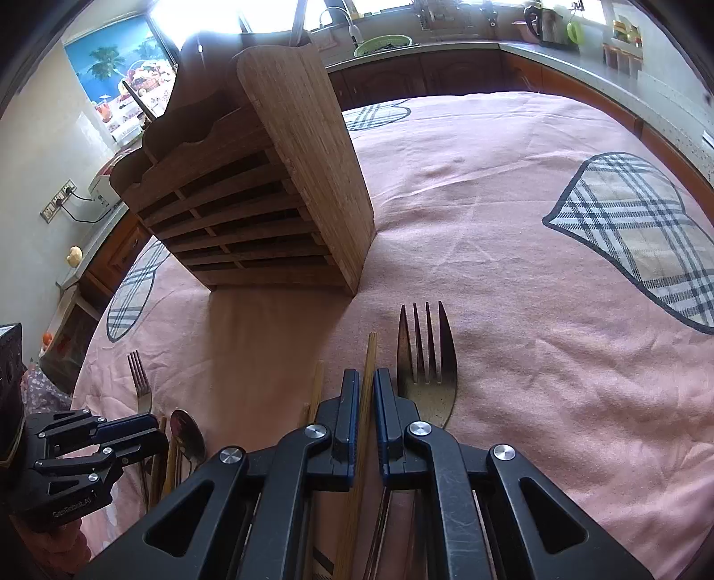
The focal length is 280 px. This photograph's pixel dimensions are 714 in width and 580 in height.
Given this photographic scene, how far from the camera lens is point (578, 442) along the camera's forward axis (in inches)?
2.75

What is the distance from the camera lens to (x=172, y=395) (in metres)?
0.144

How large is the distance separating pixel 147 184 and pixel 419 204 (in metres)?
0.165

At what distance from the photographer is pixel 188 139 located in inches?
3.60

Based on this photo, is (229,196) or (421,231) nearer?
(229,196)

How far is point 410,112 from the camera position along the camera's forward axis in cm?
28.1

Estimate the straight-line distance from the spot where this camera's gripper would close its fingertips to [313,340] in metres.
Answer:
0.032

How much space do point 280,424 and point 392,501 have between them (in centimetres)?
6.1

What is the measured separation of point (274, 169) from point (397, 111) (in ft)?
0.999

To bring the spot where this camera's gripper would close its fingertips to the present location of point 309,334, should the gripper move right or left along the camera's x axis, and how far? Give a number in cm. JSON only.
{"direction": "left", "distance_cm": 2.8}

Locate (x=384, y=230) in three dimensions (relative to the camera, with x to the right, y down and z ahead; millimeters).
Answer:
(14, -46, 163)

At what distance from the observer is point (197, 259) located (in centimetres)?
15.5

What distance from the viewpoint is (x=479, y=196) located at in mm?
157

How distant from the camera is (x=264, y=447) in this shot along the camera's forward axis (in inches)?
4.32

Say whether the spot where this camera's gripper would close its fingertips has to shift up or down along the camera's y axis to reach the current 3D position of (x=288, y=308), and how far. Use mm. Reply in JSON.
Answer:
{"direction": "up", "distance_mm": 35}

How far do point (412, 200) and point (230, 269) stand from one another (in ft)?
0.414

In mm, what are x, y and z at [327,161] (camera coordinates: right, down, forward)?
(-15, -63, 108)

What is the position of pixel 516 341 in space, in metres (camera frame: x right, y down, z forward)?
(0.065, 0.015, 0.103)

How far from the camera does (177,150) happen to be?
0.270 feet

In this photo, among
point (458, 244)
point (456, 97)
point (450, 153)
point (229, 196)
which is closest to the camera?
point (229, 196)

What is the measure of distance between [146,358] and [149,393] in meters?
0.037

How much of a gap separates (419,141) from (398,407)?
23.7cm

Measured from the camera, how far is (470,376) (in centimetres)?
10.2

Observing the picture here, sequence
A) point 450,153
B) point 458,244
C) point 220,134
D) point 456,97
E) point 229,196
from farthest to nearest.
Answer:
point 456,97, point 450,153, point 458,244, point 229,196, point 220,134

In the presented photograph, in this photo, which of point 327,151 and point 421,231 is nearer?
point 327,151

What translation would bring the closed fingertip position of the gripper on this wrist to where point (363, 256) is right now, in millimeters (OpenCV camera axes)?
(0, -64, 23)

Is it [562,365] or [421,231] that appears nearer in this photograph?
[562,365]
